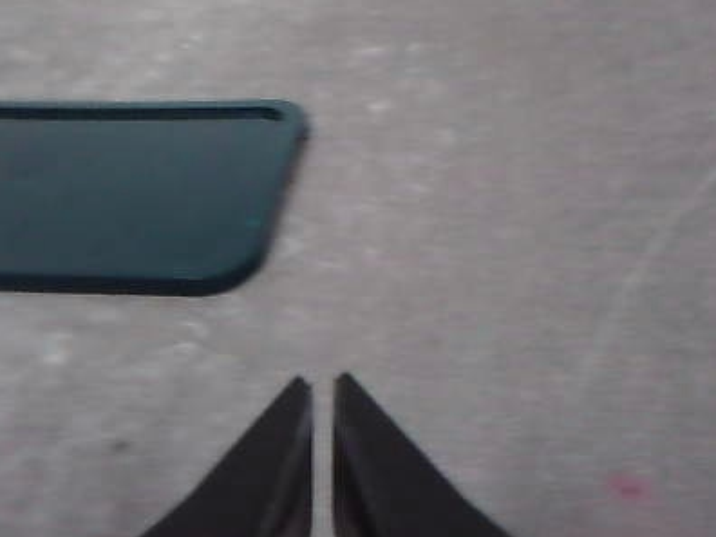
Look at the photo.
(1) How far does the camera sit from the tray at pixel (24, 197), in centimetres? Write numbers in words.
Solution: thirty-nine centimetres
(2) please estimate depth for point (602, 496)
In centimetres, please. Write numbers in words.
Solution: twenty-five centimetres
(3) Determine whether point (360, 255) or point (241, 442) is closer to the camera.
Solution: point (241, 442)
